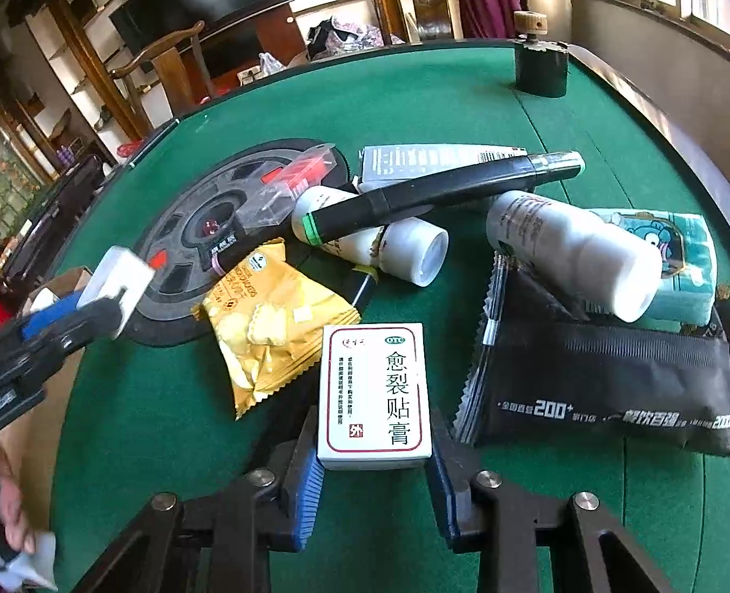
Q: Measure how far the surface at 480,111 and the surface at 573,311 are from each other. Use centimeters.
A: 24.0 cm.
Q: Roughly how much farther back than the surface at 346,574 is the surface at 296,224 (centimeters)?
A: 8.0 cm.
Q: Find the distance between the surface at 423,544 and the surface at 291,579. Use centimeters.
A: 5.9 cm.
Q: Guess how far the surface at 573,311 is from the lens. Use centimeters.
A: 10.0 cm.
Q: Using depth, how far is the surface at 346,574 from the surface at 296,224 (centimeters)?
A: 17.0 cm.
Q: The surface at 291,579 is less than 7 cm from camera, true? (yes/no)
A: No.
